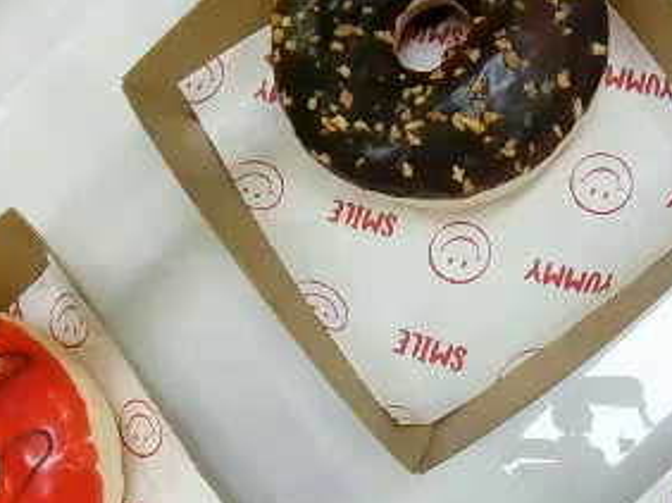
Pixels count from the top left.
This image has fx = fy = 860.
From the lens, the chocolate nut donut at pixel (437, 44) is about 23.2cm away.
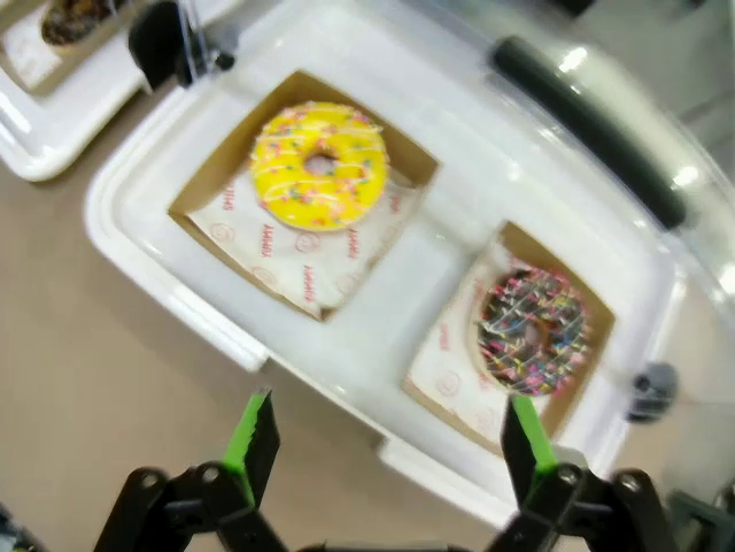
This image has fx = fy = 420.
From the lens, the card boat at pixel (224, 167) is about 27.0cm away.
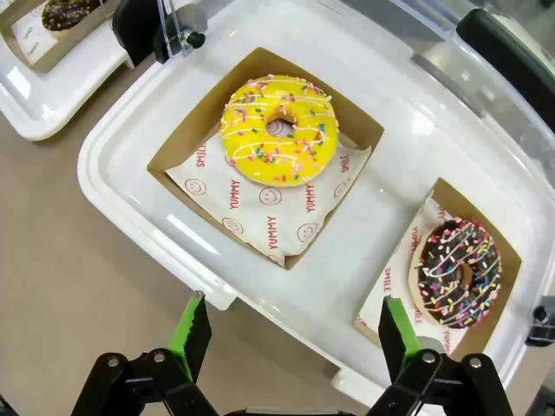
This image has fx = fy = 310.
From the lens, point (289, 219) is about 24.1cm away.
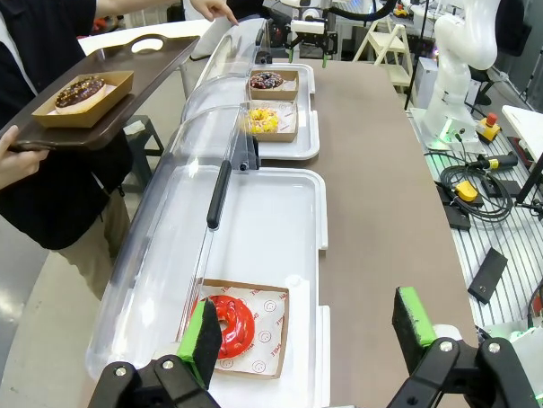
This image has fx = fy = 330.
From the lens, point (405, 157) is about 68.8cm away.
